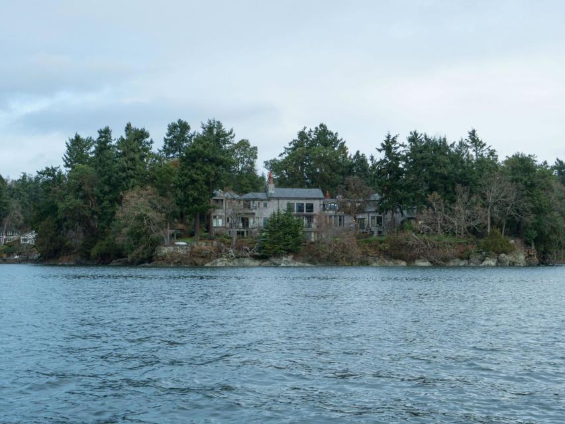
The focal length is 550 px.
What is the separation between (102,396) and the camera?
15610mm

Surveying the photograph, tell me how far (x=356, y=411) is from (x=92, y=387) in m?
7.86

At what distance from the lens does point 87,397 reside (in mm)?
15558

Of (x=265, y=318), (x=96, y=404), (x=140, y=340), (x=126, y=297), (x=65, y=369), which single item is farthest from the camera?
(x=126, y=297)

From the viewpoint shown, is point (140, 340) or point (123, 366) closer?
point (123, 366)

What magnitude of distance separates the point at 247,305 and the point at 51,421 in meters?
22.6

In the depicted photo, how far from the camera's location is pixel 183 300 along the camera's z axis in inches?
1542

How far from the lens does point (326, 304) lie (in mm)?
36136

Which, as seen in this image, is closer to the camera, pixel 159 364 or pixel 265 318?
pixel 159 364

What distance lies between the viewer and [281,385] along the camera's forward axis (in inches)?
656

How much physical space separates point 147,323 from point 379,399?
53.5 ft

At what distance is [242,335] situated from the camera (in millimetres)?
24792

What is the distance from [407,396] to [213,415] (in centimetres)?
550

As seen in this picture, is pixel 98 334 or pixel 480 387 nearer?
pixel 480 387

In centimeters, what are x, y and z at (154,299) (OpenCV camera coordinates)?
(-916, 627, 3959)

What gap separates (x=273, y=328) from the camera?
26517mm

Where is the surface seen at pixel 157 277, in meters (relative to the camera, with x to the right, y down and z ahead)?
(-14.27, 7.46, 63.31)

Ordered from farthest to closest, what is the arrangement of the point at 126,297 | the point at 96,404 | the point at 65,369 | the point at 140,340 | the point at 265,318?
the point at 126,297 > the point at 265,318 > the point at 140,340 > the point at 65,369 > the point at 96,404

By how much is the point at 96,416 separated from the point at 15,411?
224cm

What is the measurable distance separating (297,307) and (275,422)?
837 inches

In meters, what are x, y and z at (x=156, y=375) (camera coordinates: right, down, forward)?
(-4.07, 5.29, 17.96)

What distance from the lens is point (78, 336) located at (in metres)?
24.7

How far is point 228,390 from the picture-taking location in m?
16.2
